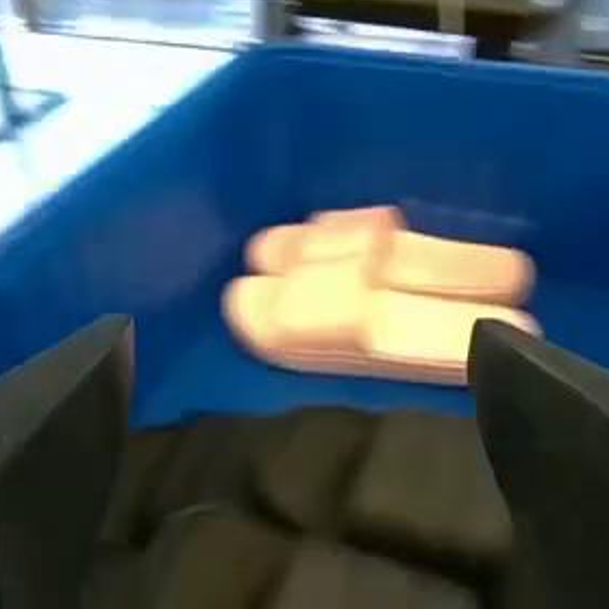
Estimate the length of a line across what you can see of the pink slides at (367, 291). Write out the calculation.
True size ≈ 25.7 cm
Opposite edges: (233, 279), (521, 306)
Size in pixels = sqrt((521 - 233)^2 + (306 - 279)^2) = 289 px
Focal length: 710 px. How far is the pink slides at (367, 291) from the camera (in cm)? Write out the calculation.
Depth = focal length * true size / size in pixels = 710 * 25.7 / 289 = 63.1 cm
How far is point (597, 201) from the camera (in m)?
0.631
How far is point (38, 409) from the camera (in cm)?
7.2
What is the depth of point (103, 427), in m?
0.089
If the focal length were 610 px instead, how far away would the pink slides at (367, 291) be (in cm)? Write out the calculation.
Depth = focal length * true size / size in pixels = 610 * 25.7 / 289 = 54.2 cm
